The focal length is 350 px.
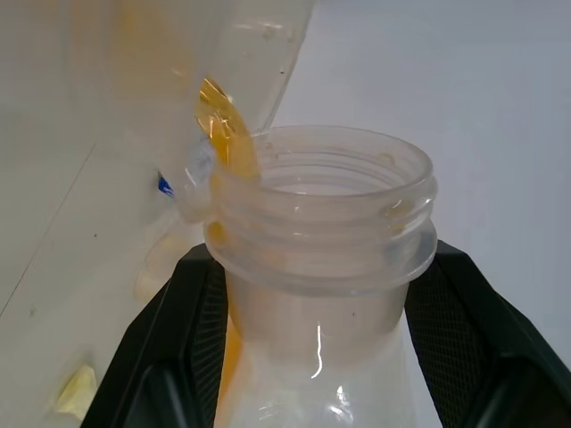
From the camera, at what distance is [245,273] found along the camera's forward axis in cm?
7.5

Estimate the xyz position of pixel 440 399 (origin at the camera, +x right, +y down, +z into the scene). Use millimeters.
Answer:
(33, 39, 73)

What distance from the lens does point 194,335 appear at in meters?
0.061

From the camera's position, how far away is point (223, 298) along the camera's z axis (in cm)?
7.9

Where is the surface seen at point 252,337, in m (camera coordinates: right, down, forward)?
(-0.007, 0.032, 0.091)

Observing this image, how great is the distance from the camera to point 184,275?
72mm

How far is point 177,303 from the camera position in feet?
0.216

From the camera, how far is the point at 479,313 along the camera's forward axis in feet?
0.207

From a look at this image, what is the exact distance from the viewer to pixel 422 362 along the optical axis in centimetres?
8.0

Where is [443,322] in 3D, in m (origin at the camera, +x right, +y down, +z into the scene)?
(0.033, 0.022, 0.070)

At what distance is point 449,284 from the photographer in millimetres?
69

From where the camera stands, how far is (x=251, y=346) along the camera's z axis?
0.313 ft
